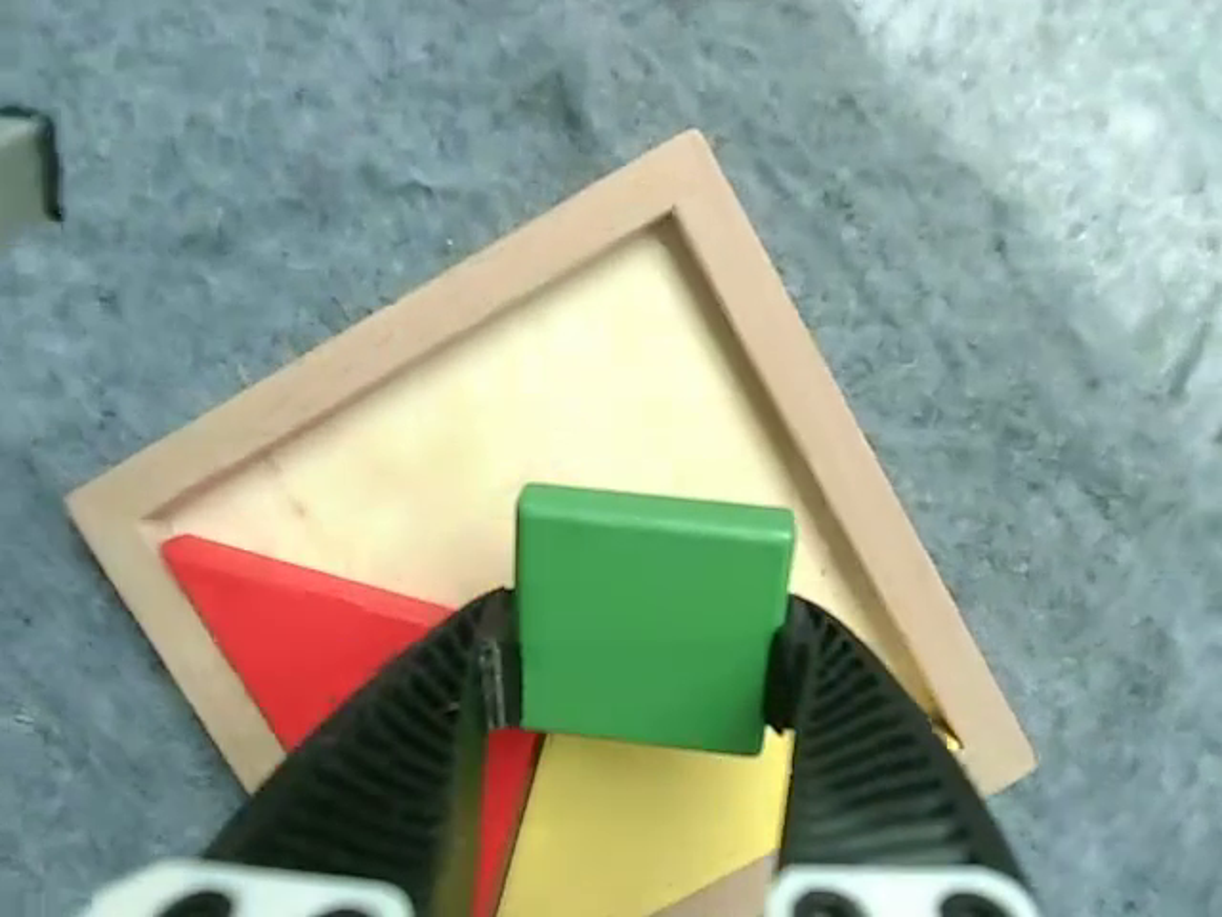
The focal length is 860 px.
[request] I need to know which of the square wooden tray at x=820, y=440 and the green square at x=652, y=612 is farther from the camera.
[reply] The square wooden tray
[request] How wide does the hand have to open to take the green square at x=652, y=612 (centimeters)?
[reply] Around 3 centimetres
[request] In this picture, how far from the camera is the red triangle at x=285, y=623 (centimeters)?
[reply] Around 14 centimetres
